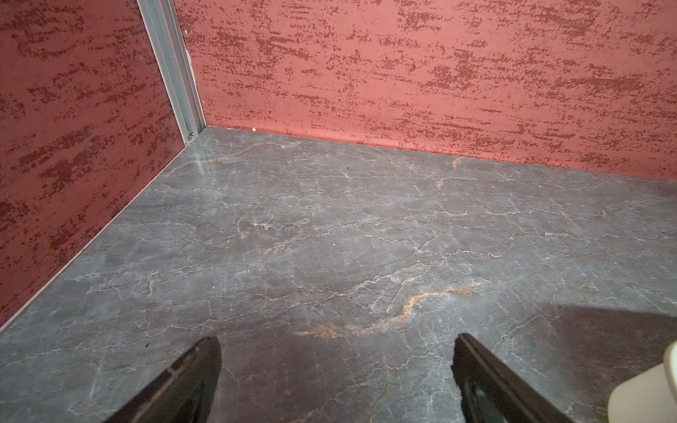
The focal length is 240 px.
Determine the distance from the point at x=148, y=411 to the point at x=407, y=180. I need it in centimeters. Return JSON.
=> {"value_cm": 34.0}
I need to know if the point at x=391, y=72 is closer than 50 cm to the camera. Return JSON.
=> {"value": true}
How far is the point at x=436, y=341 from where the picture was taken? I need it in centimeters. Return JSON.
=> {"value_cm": 19.8}
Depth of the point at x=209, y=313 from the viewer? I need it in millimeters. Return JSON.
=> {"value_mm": 195}
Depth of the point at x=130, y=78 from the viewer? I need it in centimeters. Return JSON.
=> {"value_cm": 30.7}
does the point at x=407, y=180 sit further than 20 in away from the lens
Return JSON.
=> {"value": false}
